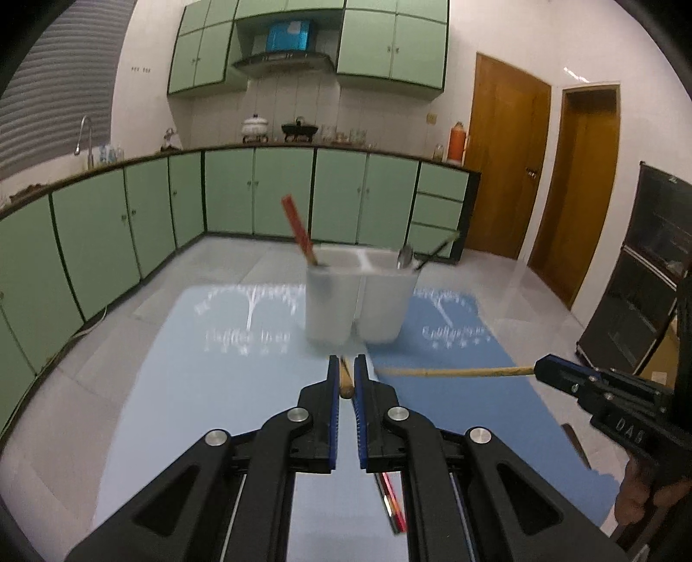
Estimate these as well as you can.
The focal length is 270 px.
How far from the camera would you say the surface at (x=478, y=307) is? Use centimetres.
Roughly 151 cm.
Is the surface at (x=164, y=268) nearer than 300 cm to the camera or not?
yes
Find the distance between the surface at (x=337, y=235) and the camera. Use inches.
It's roughly 78 in from the lens.
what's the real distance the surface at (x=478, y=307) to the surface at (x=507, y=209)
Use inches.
Around 55 in.
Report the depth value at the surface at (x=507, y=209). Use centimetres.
220 cm.
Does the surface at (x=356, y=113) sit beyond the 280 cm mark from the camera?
no
